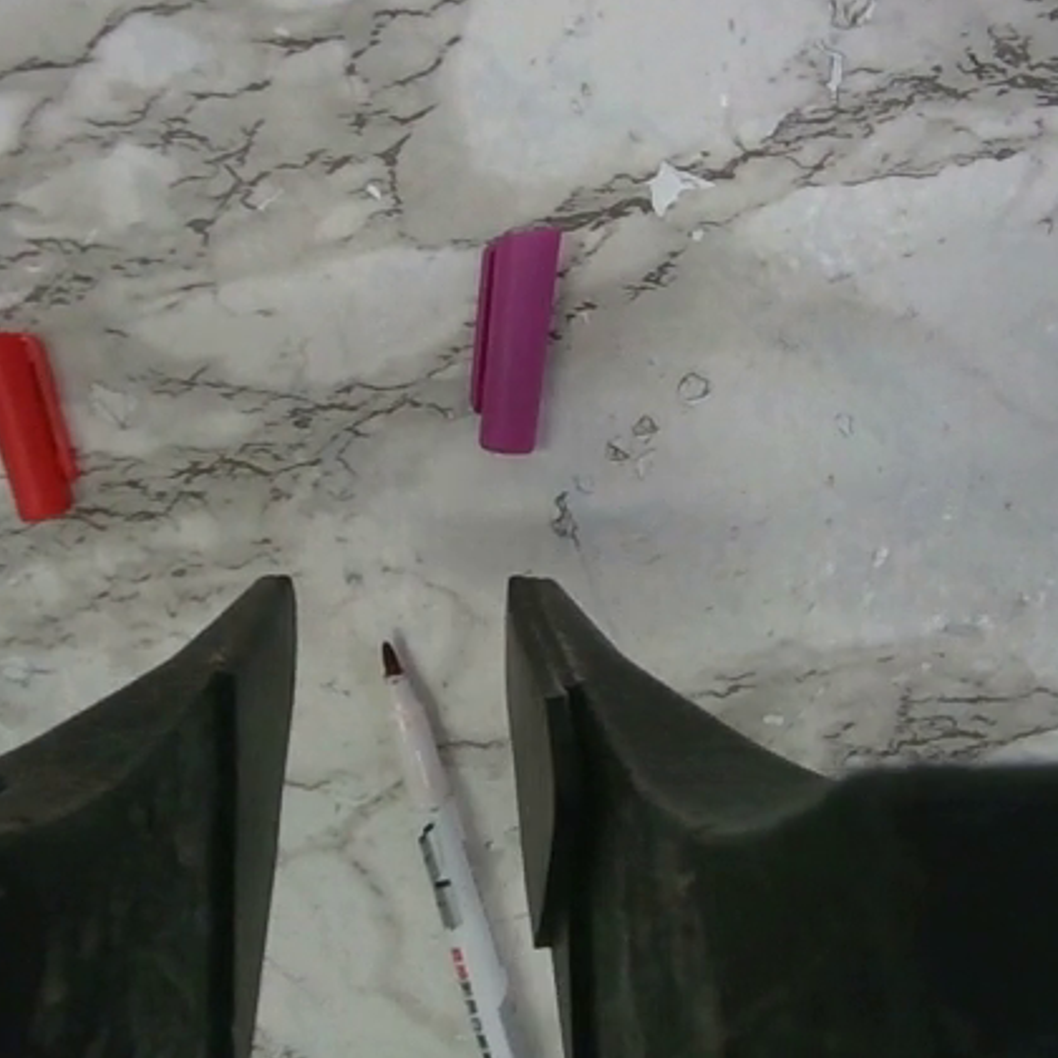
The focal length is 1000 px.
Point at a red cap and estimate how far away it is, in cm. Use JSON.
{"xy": [8, 361], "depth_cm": 20.5}
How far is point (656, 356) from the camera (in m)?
0.189
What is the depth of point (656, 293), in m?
0.187
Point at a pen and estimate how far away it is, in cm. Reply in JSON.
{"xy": [479, 971], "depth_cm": 21.2}
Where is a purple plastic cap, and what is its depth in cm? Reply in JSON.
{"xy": [520, 260], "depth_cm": 18.0}
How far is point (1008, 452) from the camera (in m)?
0.180
